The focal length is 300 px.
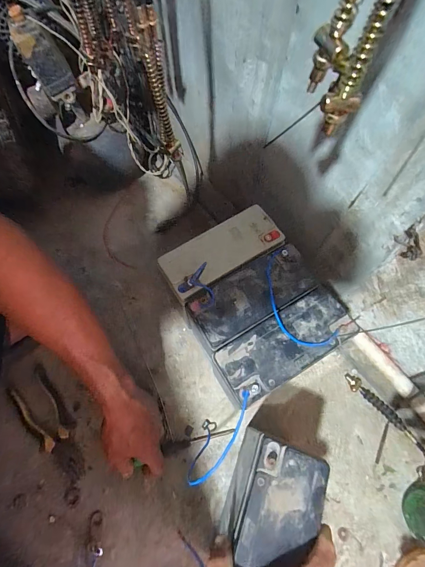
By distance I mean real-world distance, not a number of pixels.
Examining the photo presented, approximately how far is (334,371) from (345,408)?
57 millimetres

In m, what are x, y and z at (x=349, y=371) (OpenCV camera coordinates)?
(0.225, 0.144, 0.522)

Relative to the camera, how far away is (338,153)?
0.342m

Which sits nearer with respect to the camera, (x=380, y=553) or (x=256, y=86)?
(x=256, y=86)

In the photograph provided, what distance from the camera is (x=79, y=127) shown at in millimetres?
539

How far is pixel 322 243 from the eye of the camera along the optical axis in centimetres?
45.2

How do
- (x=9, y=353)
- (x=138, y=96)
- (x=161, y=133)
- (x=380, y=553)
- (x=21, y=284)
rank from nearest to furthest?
(x=21, y=284) < (x=161, y=133) < (x=380, y=553) < (x=9, y=353) < (x=138, y=96)

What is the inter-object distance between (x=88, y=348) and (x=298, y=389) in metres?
0.347

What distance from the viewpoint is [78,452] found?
1.528 ft

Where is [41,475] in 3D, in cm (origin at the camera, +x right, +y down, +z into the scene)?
(-27.3, 29.8, 45.8)

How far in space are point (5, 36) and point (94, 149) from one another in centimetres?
21.4

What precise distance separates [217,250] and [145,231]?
27.7 centimetres

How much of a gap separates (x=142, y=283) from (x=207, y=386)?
0.232 metres

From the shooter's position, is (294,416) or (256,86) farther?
(294,416)

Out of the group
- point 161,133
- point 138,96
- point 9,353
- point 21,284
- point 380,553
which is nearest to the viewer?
point 21,284

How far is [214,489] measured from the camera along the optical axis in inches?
18.14

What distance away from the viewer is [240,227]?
1.418 ft

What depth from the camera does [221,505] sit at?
1.470 feet

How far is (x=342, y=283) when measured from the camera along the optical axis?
48.9cm

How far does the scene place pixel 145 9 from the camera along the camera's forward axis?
0.783 ft

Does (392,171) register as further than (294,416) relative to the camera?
No

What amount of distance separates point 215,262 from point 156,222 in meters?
0.288

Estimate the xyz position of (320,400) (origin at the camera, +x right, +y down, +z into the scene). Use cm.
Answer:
(17.0, 18.7, 50.5)
